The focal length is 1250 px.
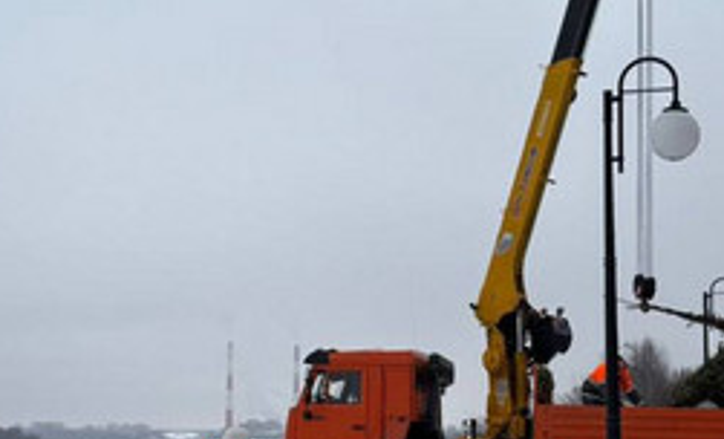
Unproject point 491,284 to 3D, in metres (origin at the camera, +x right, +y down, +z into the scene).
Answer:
(1.88, 0.95, 18.12)

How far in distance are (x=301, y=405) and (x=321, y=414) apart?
33 cm

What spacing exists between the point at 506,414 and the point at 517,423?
0.75 ft

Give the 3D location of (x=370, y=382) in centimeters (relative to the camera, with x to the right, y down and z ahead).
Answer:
(12, 230, 1744)

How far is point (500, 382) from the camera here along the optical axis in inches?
701

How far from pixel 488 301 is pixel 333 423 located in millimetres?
2880

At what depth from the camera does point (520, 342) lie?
1766 cm

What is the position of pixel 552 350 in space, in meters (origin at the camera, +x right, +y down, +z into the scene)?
(2.65, 1.84, 17.37)

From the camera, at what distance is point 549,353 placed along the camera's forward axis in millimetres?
17472

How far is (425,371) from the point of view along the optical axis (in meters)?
17.9

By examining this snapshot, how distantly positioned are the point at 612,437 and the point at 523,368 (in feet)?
18.2

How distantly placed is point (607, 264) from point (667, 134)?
1.40 metres

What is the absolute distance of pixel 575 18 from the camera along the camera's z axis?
18.1 meters

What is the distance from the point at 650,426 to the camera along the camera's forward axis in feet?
52.6

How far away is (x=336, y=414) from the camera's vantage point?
56.9ft

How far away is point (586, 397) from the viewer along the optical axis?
68.2ft

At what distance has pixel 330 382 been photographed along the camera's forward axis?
17.6m
